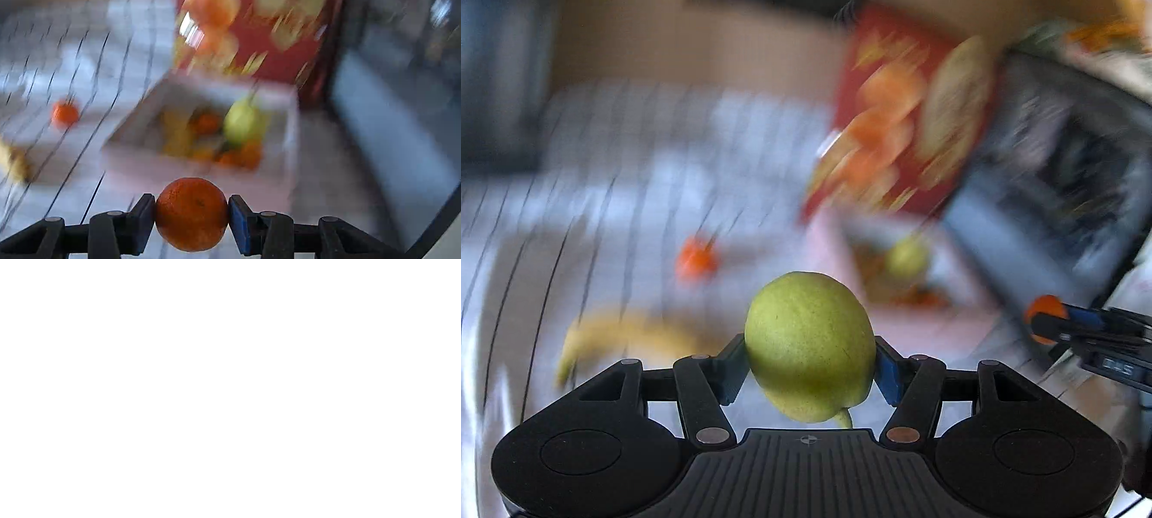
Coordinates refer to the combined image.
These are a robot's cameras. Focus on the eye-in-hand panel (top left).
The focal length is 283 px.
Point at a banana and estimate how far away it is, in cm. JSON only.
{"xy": [11, 157], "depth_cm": 31.8}
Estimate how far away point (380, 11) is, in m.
0.349
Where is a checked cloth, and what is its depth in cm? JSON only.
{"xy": [96, 68], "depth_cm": 49.9}
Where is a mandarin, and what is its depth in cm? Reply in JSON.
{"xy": [191, 214], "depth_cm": 11.1}
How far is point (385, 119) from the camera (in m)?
0.273
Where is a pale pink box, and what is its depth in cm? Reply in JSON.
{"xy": [291, 121], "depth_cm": 34.1}
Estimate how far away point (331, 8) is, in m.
0.353
